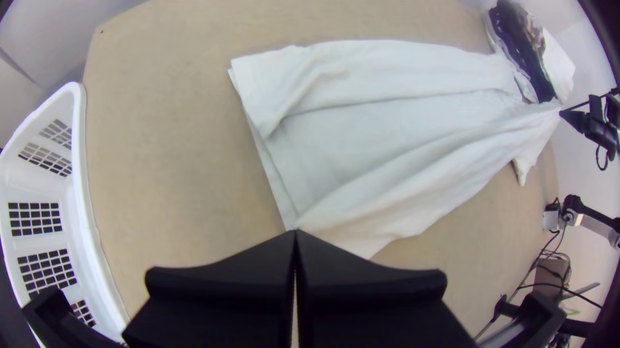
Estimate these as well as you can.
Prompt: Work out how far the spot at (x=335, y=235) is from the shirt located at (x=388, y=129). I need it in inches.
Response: It's about 5.4 in.

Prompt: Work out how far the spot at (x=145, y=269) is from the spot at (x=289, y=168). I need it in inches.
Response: It's about 7.6 in.

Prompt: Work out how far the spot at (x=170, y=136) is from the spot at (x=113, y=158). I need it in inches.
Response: It's about 3.2 in.

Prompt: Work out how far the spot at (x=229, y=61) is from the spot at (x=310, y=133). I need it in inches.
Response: It's about 5.1 in.

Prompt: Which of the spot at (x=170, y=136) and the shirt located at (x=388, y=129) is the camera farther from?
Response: It's the shirt located at (x=388, y=129).

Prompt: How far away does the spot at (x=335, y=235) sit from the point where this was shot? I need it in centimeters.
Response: The camera is 21.4 cm from the spot at (x=335, y=235).

